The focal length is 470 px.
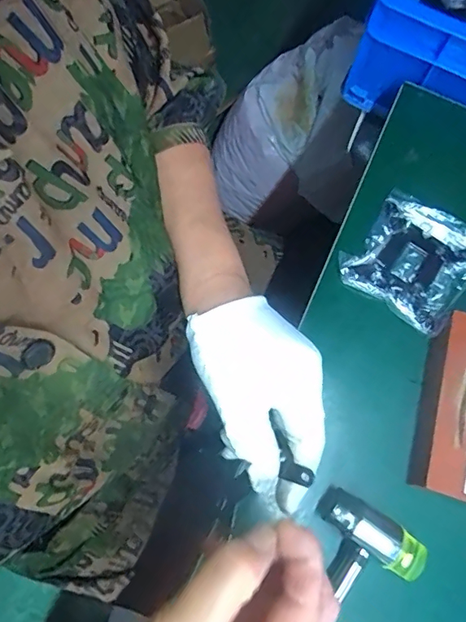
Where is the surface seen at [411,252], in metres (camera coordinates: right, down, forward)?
(0.161, -0.053, 0.417)

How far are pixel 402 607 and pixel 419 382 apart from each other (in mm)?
161

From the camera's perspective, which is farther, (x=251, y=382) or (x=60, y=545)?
(x=60, y=545)

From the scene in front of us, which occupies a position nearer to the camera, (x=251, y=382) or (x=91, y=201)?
(x=91, y=201)

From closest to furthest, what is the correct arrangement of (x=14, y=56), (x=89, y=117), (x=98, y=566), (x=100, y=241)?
(x=14, y=56)
(x=89, y=117)
(x=100, y=241)
(x=98, y=566)

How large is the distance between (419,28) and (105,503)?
0.55 m

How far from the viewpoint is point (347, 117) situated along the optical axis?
815mm

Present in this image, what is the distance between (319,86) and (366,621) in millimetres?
813

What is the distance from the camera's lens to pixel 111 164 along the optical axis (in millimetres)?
258

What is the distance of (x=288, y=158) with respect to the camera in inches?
37.11

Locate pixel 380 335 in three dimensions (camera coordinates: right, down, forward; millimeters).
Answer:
(126, 20, 402)

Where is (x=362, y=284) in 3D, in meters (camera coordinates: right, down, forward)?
(0.113, -0.024, 0.407)

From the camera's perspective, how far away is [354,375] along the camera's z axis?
1.307 feet

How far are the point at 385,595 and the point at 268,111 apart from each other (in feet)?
2.83

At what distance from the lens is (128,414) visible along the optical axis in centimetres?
39.0

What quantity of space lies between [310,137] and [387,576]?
75.9 cm

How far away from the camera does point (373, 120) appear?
562 mm

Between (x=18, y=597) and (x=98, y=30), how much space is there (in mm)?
1114

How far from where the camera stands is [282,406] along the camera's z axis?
0.969ft

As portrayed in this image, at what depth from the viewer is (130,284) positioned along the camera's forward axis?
29.0 cm

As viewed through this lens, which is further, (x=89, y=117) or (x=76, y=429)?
(x=76, y=429)

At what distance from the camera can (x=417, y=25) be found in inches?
16.80

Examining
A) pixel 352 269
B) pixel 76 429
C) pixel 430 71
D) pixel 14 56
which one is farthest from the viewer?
pixel 430 71
